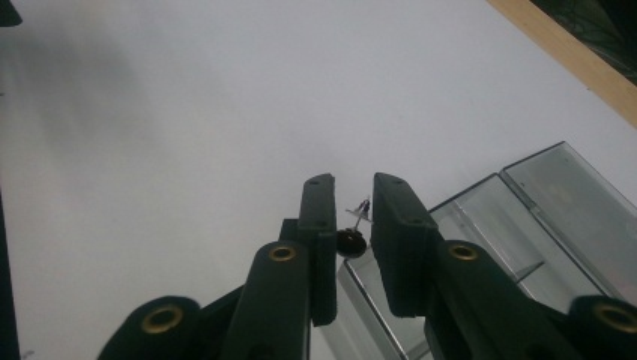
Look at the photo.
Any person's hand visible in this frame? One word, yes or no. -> No
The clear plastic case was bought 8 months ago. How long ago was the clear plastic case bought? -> The clear plastic case was bought 8 months ago.
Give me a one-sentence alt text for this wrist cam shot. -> A dark robot gripper reaches toward a small dark round item beside a clear plastic case on a white surface.
What's the straight distance from the box near column 483, row 225 over to the spot near column 353, row 242? I need it in metres. Format: JSON -> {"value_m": 0.19}
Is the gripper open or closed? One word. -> Open
